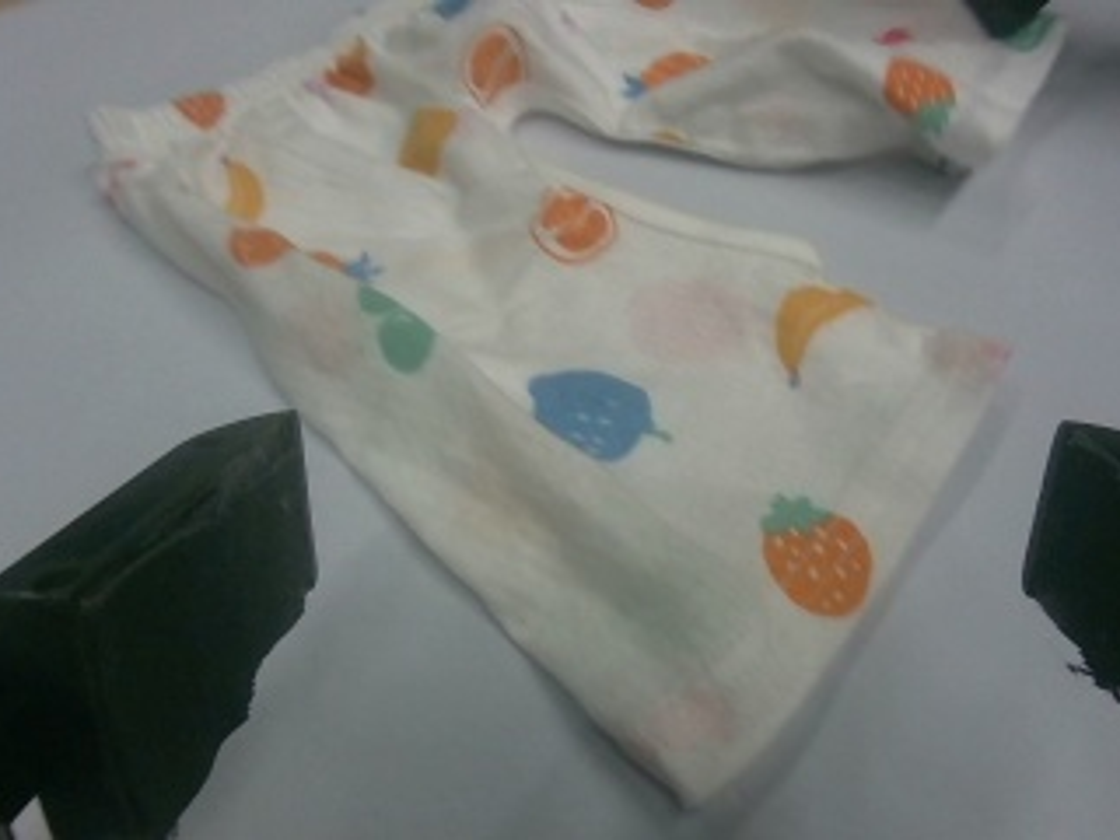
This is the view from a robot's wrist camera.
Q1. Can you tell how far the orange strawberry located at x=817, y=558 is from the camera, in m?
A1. 0.163 meters

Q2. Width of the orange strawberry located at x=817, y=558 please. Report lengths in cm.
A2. 2.4 centimeters

